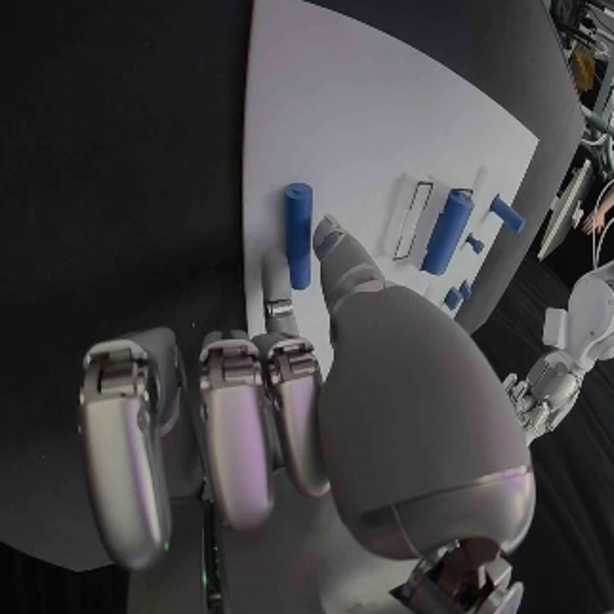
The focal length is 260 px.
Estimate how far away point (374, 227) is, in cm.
18.3
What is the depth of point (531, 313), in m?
1.652
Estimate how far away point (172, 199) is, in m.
0.094
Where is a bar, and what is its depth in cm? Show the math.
Location: (296, 237)
Edge pixels: (297, 184), (297, 288)
Apparent size = 288 − 184 = 104 px
Actual size ≈ 5.1 cm
Distance from the camera = focal length × actual size / apparent size = 260 × 5.1 / 104 = 12.8 cm
